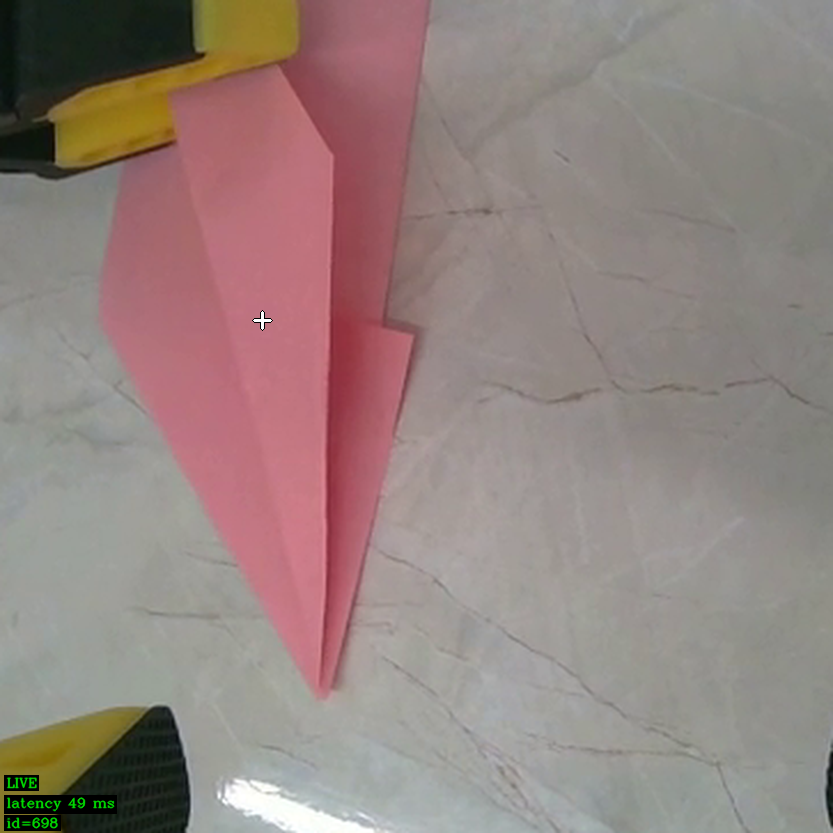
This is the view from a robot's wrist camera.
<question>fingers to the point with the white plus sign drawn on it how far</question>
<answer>0.159 m</answer>
